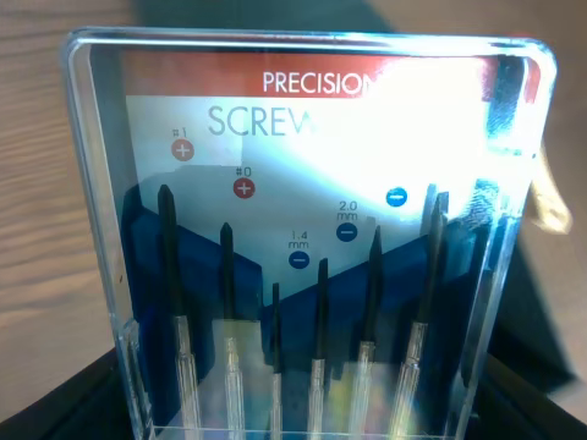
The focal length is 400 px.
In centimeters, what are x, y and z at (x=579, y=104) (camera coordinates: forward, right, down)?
(38.2, 28.4, -11.5)

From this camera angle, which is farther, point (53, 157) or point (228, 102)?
point (53, 157)

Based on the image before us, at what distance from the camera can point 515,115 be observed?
0.224 ft

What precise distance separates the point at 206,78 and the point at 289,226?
0.100ft

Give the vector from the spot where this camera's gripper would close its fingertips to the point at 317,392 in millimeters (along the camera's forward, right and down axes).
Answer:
(-7, 3, 5)

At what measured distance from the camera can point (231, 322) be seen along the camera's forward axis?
8.4 cm

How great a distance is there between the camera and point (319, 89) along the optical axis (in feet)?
0.225

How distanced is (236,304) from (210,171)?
2.8cm

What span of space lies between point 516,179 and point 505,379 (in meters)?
0.037

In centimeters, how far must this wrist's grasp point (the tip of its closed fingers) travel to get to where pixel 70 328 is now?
27.0

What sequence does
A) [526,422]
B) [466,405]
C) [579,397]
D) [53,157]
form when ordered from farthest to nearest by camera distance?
[579,397], [53,157], [466,405], [526,422]

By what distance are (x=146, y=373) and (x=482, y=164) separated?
8.0cm

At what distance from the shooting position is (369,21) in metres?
0.360

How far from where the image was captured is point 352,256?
0.079 meters

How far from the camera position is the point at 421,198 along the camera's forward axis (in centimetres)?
7.5

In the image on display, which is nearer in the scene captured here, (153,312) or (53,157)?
(153,312)

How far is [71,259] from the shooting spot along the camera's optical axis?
30.6 centimetres

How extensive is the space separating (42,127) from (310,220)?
12.47 inches

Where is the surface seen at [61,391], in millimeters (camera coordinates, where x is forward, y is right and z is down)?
(67, -39, 29)

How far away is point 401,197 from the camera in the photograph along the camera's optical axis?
0.246 feet

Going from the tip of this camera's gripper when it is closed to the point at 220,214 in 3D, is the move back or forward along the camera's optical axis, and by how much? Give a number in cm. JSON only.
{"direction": "back", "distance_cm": 1.8}

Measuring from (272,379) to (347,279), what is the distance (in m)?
0.029

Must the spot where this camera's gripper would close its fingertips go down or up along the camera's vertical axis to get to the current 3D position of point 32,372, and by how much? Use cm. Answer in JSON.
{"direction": "down", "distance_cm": 7.8}

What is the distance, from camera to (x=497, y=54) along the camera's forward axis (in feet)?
0.213

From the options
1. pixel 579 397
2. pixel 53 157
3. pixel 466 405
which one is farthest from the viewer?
pixel 579 397

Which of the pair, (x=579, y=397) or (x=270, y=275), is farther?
(x=579, y=397)

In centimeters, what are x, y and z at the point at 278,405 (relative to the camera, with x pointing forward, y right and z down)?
(8.9, -0.3, 4.2)
